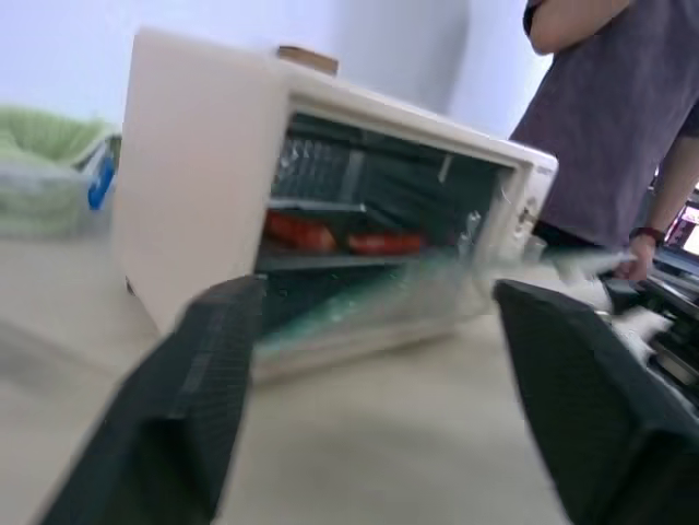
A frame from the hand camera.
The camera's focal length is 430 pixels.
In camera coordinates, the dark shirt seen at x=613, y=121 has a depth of 903 mm.
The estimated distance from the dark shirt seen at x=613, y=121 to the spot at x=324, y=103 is 925 mm.
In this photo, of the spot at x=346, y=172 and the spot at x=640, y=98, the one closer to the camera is the spot at x=346, y=172.
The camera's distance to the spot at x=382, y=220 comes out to 503 mm.
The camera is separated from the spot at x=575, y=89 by 912 mm.
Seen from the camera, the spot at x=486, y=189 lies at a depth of 416 mm.
